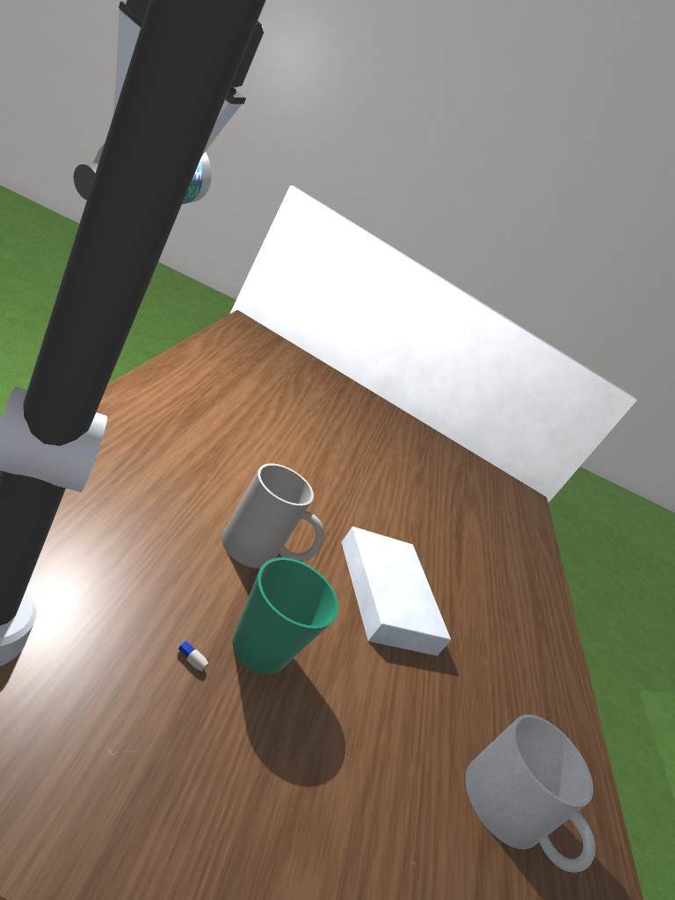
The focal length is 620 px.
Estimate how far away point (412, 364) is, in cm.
130.5
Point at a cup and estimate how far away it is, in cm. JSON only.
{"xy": [274, 632], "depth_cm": 55.2}
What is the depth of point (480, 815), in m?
0.583
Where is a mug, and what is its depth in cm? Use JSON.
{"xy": [524, 797], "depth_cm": 55.4}
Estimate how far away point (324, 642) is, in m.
0.665
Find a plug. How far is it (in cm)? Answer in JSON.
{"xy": [193, 656], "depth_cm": 55.4}
